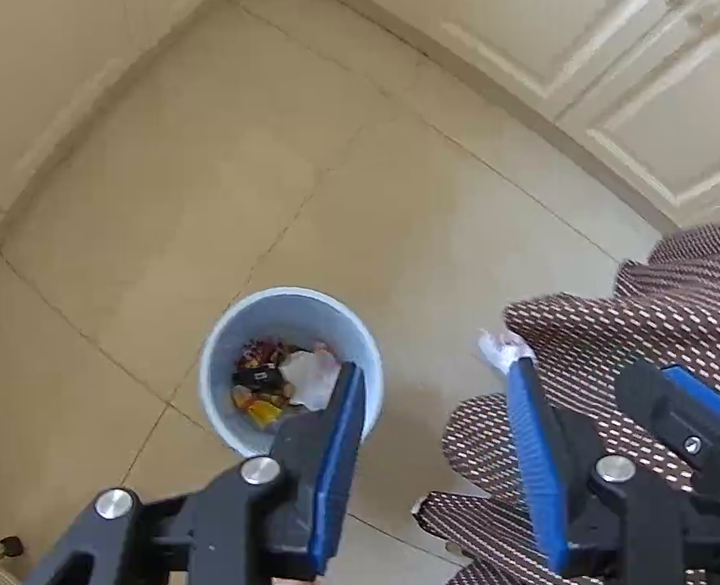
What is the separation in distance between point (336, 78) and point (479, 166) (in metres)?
0.378

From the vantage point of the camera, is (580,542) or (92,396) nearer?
(580,542)

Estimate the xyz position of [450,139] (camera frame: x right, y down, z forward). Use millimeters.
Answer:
(197, -340, 1053)

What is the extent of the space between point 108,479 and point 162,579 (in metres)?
0.891

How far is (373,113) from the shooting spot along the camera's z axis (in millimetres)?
1031

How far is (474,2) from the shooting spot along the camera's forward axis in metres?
0.851

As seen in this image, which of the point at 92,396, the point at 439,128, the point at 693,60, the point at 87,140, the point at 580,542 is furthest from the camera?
the point at 439,128

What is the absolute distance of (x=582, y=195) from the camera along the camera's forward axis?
1.094 m

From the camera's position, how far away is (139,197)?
90.2 centimetres

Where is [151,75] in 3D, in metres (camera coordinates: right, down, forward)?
(-0.476, -0.460, 0.952)

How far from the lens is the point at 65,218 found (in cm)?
86.3

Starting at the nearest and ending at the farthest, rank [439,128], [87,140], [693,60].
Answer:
[693,60], [87,140], [439,128]

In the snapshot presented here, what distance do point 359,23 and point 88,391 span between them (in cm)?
100.2

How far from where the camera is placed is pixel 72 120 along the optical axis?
31.37 inches

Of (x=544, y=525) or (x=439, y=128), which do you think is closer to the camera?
(x=544, y=525)

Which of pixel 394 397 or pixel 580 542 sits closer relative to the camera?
pixel 580 542

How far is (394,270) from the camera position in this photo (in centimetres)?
96.8

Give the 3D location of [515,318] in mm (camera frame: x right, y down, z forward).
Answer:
(163, 29, 503)

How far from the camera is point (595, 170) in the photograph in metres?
1.072

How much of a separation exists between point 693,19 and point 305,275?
84.2 centimetres

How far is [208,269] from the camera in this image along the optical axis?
35.57 inches

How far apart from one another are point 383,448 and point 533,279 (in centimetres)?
47.7

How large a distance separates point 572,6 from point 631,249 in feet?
2.067
